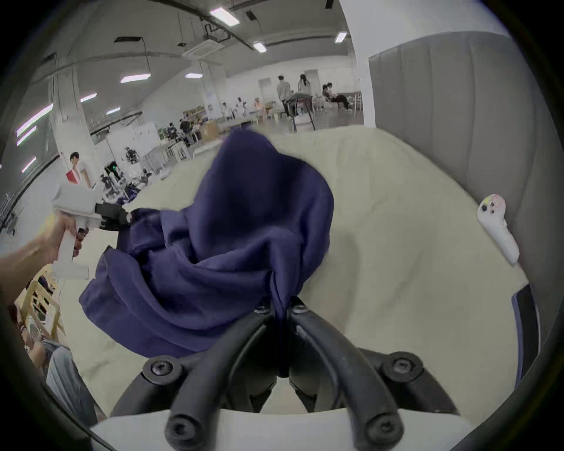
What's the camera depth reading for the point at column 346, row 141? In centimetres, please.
51.9
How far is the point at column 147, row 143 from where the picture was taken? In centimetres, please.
388.4
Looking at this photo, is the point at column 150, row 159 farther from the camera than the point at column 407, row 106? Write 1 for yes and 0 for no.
1
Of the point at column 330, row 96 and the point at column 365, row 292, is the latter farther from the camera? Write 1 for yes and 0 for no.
0
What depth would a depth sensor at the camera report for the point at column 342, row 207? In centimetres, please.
26.0
